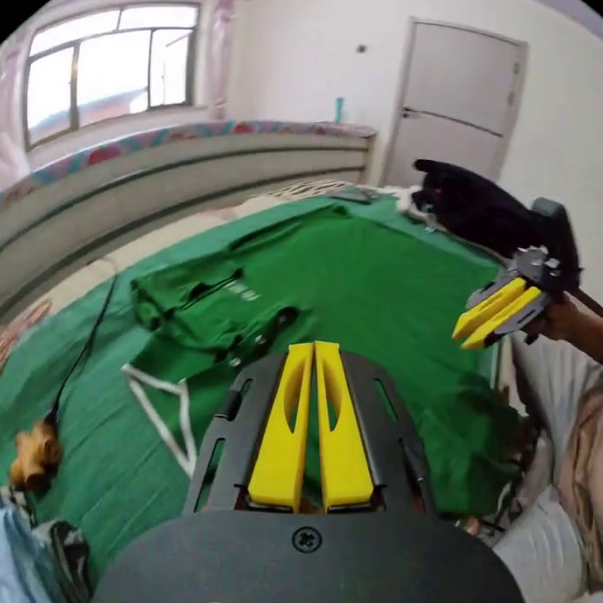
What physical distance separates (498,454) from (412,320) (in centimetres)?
29.9

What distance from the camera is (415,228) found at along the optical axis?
2.975ft

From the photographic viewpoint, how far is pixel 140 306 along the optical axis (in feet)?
1.506

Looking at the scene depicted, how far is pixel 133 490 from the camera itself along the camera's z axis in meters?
0.204

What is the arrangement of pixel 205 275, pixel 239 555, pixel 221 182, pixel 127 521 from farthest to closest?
pixel 221 182 → pixel 205 275 → pixel 127 521 → pixel 239 555

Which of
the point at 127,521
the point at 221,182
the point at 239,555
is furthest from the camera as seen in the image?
the point at 221,182

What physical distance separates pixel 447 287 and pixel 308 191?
2.922ft

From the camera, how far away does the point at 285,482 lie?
2.24 inches

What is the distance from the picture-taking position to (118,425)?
0.888 feet

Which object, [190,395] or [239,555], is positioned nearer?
[239,555]

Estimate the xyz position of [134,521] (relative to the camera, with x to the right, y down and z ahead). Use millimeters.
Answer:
(-209, 244, 173)

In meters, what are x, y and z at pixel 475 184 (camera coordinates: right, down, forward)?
(0.659, -0.497, 0.782)

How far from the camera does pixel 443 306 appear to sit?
1.680 ft

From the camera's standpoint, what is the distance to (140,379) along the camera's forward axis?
1.067 feet

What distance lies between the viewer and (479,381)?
0.345 meters

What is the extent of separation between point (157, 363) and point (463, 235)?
1.090m

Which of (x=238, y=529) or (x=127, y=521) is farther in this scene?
(x=127, y=521)

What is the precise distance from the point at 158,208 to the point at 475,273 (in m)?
1.541

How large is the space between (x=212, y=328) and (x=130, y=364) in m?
0.148

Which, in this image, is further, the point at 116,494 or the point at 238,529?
the point at 116,494

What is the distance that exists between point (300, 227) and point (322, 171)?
1797mm

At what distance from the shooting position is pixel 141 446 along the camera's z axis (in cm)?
25.2

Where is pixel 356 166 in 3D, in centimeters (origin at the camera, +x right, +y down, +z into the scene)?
(60.5, -159.5, 266.6)
